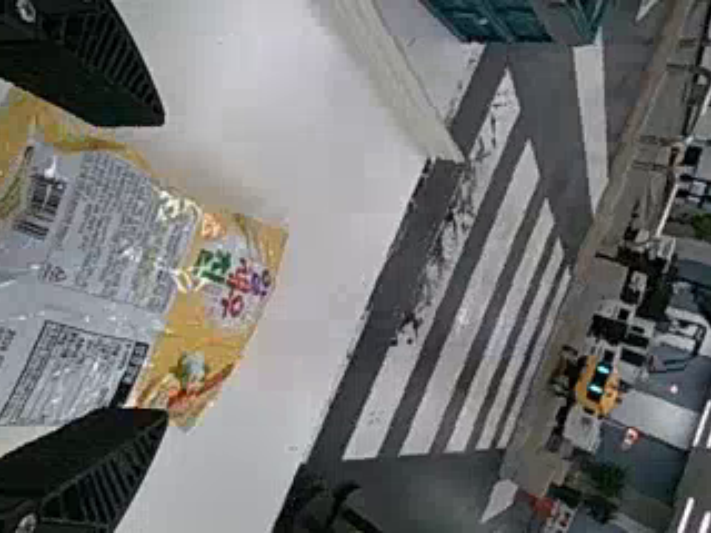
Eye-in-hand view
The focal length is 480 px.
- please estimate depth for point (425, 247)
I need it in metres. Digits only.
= 2.452
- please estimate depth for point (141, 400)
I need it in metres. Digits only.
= 0.306
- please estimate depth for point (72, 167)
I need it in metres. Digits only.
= 0.248
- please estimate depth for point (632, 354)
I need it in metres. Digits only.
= 8.433
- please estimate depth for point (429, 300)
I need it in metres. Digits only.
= 2.698
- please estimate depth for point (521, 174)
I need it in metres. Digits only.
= 3.326
